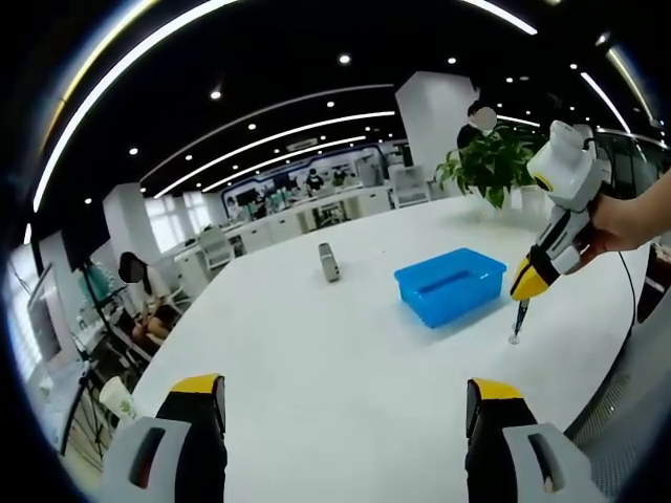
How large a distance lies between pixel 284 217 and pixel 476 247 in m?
2.458

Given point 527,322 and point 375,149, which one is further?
point 375,149

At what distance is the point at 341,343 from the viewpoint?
12.98 inches

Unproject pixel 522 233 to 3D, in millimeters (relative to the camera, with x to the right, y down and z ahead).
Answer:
(526, -120, 509)

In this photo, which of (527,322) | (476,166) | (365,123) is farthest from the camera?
(365,123)

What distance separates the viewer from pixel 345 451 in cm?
17.0

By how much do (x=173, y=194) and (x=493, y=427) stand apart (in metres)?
6.813

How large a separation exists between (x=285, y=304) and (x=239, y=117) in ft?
12.387

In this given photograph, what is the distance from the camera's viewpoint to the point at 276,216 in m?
2.577

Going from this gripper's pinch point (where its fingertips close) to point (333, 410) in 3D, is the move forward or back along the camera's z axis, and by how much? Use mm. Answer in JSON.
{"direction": "forward", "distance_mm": 107}

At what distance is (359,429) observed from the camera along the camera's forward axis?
192 mm

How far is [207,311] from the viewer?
56.5 cm

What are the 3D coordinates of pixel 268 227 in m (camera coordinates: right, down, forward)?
(-0.986, -0.560, 2.594)

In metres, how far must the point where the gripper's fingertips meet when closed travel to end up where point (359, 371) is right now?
0.170

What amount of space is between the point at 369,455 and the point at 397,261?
1.485 feet

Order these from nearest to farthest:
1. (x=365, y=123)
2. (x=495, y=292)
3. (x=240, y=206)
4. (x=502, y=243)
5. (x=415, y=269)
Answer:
1. (x=495, y=292)
2. (x=415, y=269)
3. (x=502, y=243)
4. (x=365, y=123)
5. (x=240, y=206)

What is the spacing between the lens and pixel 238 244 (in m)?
2.791

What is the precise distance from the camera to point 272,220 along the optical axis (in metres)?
2.576

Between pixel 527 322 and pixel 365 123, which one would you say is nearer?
pixel 527 322

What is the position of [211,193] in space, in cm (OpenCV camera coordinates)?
(-365.6, -212.8, 481.9)

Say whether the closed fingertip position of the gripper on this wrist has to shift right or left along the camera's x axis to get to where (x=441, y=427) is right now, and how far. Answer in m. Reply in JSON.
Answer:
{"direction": "right", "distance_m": 0.090}

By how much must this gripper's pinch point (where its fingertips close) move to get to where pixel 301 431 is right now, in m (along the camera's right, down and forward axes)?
(-0.056, 0.121, 0.085)

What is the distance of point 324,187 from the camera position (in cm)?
473.8

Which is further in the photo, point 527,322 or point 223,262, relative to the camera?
point 223,262

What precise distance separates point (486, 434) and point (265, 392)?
291 mm

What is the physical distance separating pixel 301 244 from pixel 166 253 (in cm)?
499.7

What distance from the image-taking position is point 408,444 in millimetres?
161
